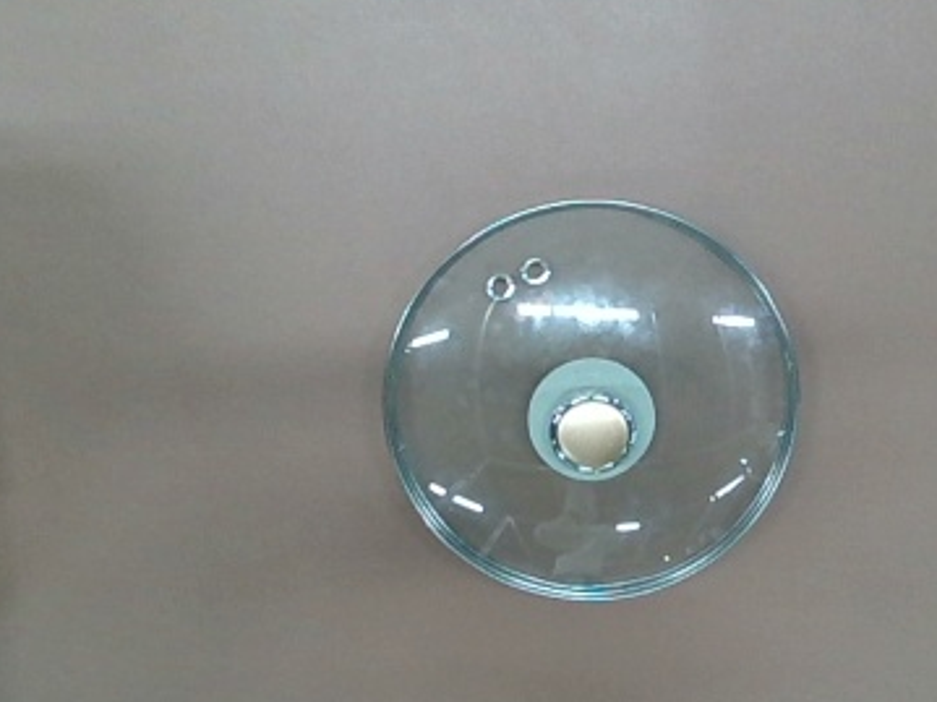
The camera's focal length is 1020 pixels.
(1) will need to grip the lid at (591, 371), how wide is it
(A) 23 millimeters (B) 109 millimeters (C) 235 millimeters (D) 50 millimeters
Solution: C
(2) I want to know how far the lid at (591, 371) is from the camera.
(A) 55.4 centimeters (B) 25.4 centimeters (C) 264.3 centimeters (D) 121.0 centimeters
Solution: A
